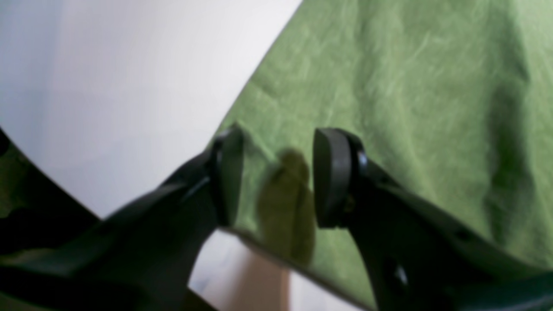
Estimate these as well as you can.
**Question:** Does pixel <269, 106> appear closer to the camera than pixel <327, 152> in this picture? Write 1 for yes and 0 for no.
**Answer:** 0

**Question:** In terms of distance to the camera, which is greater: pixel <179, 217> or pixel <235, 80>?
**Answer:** pixel <235, 80>

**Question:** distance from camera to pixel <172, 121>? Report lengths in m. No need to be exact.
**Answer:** approximately 0.12 m

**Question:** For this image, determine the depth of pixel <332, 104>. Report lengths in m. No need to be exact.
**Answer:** approximately 0.14 m

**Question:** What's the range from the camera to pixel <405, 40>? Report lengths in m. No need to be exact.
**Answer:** approximately 0.15 m

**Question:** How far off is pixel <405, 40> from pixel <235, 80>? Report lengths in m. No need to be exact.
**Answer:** approximately 0.11 m

